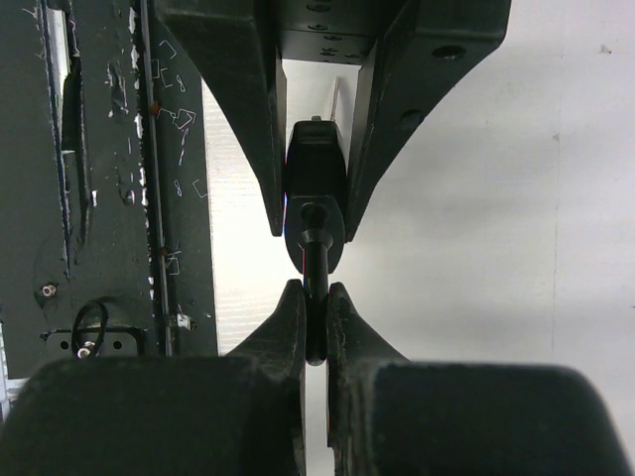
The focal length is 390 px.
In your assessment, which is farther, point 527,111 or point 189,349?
point 189,349

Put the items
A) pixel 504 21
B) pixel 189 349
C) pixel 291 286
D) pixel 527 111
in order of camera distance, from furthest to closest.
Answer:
pixel 189 349
pixel 527 111
pixel 291 286
pixel 504 21

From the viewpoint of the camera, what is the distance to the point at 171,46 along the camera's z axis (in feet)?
0.917

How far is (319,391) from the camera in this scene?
11.17 inches

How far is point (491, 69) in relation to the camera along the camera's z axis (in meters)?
0.253

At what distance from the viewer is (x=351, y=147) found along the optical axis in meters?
0.165

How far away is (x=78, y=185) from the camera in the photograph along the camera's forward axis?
0.276 meters

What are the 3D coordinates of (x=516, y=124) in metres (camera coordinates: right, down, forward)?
(0.130, -0.078, 0.256)

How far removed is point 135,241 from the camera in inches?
10.94

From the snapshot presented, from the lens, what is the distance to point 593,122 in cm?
25.3

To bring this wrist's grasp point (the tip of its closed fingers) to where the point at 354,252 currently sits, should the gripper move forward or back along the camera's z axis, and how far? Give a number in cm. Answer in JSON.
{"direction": "forward", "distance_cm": 12.2}

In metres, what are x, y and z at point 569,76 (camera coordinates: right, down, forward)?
(0.162, -0.108, 0.250)

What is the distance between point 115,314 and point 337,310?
0.776 feet

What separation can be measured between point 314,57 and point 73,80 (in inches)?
8.06

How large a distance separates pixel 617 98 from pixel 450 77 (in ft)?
0.736

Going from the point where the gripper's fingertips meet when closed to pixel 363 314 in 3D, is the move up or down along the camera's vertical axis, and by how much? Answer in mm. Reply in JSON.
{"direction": "down", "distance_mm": 33}

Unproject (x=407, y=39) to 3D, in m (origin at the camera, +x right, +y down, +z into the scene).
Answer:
(0.020, -0.046, 0.088)

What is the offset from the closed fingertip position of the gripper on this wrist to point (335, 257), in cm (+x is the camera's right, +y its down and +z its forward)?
(0.7, -1.2, 2.4)

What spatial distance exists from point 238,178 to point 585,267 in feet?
0.810

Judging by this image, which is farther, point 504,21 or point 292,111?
point 292,111

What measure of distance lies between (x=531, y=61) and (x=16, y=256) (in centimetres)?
38.3

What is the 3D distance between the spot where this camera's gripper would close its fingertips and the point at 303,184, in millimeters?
42

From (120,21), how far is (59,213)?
141 millimetres

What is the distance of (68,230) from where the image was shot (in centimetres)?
27.8

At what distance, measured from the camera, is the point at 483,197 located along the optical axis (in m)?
0.262

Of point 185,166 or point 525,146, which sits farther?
point 185,166

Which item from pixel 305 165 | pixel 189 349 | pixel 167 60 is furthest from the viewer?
pixel 189 349
